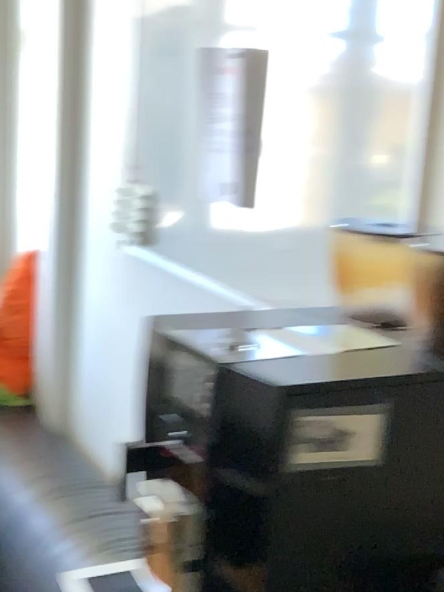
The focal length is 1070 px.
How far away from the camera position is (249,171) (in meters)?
1.90

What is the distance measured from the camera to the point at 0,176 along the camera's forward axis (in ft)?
11.7

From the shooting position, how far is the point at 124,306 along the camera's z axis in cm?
249

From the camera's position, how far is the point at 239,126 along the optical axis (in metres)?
1.92

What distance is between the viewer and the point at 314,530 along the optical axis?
110 cm

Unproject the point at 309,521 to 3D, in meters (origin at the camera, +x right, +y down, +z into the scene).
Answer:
(0.09, 0.23, 1.10)

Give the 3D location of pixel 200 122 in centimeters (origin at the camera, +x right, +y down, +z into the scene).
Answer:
(-4, -34, 207)

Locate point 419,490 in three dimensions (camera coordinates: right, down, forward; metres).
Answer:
(0.20, 0.20, 1.09)

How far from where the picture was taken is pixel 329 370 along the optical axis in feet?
3.50

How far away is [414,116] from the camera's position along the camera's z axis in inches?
58.4

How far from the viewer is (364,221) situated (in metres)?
1.59

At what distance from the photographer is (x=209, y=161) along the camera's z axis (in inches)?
80.2
